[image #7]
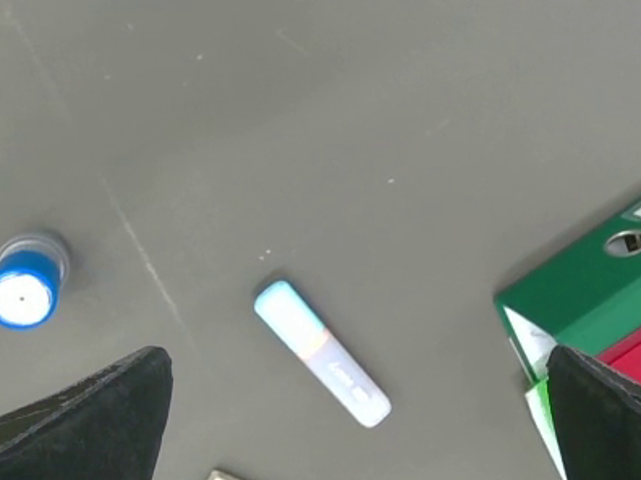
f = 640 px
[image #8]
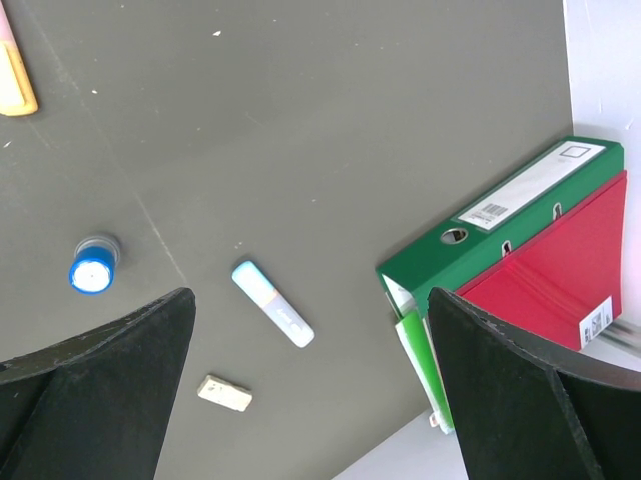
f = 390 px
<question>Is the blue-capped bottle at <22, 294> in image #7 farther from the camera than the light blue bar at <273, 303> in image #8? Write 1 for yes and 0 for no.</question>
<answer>0</answer>
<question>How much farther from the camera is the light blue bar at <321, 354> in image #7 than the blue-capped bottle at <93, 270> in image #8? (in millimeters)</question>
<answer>106 mm.</answer>
